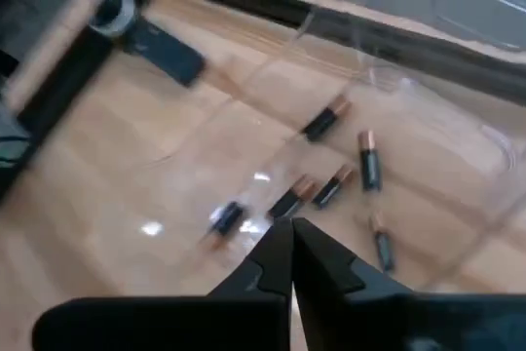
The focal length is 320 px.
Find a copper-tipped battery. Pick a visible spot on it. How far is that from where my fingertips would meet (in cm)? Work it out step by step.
Where the fingertips would meet: pixel (295, 230), depth ≈ 10.9 cm
Copper-tipped battery: pixel (343, 175), depth ≈ 26.2 cm
Ahead = object depth - fingertip depth = 26.2 - 10.9 = 15.3 cm
Right of the fingertips ≈ 5.4 cm
Down from the fingertips ≈ -1.9 cm
Distance = √(ahead² + right² + down²) = √(15.3² + 5.4² + (-1.9)²) = 16.3 cm
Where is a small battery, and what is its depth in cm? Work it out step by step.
Location: (287, 205)
Edge pixels: (273, 219), (312, 180)
Apparent span = √((312 - 273)² + (219 - 180)²) = 55 px
True span ≈ 4.8 cm
Distance = focal length × true span / apparent span = 320 × 4.8 / 55 = 27.9 cm
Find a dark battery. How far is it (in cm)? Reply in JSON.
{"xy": [369, 156], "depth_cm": 25.3}
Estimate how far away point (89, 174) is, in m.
0.389
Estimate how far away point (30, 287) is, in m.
0.362
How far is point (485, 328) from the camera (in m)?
0.035
